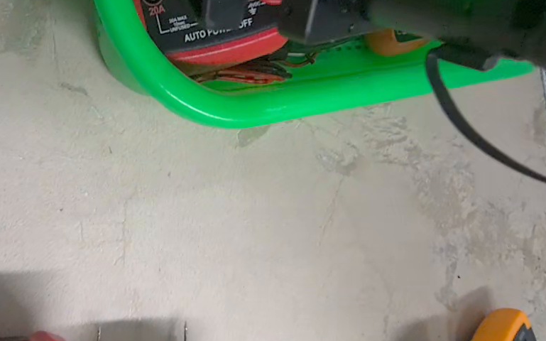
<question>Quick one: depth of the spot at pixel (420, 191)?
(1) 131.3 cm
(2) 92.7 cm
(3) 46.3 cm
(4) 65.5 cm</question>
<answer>(3)</answer>
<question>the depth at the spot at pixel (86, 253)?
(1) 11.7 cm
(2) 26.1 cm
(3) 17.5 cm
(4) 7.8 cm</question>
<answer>(2)</answer>
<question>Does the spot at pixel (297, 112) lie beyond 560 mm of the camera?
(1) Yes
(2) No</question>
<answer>(2)</answer>
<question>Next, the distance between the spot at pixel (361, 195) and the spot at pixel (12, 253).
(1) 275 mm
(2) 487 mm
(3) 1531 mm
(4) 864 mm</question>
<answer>(1)</answer>
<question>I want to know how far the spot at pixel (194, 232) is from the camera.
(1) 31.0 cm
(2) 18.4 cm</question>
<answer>(1)</answer>
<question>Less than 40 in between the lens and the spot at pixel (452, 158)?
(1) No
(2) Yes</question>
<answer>(2)</answer>
